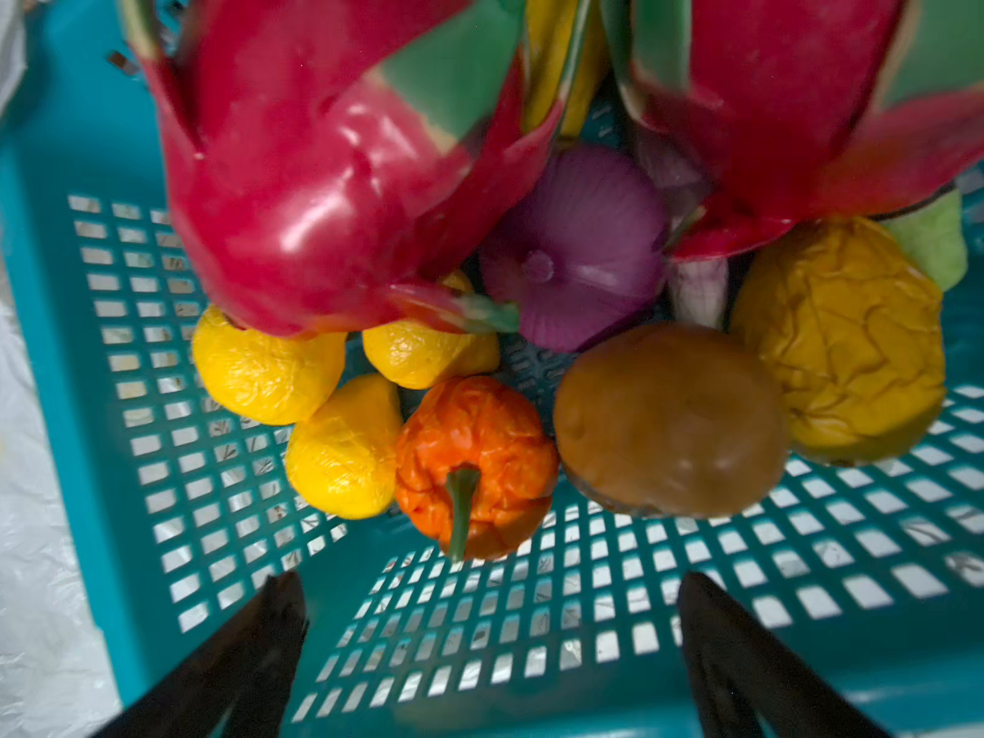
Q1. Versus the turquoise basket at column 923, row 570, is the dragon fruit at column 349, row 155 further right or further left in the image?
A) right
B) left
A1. B)

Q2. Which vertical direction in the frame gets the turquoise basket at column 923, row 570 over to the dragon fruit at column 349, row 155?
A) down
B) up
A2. B)

